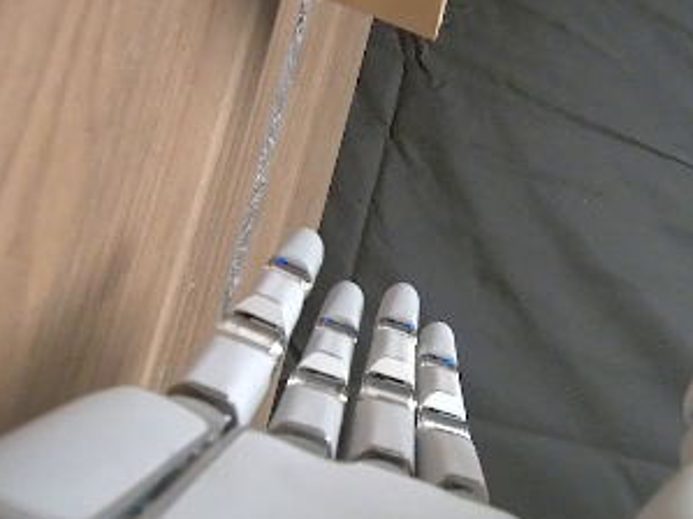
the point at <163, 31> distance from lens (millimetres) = 205
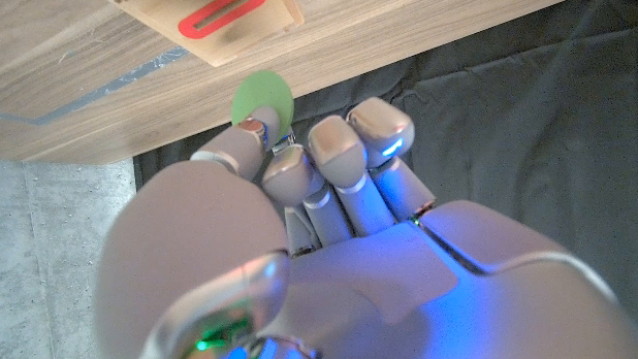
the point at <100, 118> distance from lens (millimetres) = 398
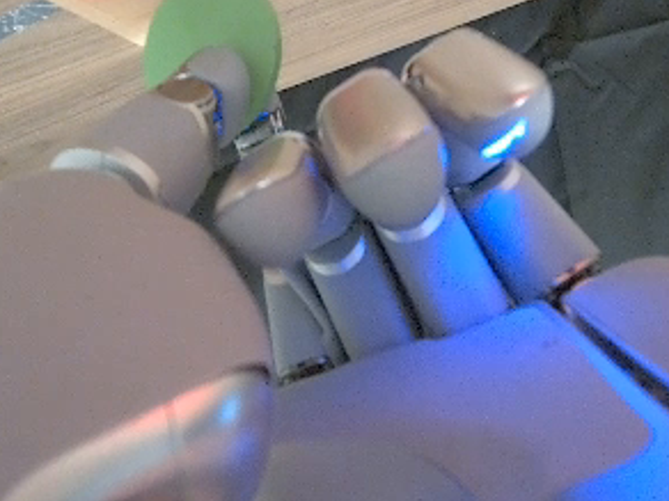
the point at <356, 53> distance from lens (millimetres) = 491
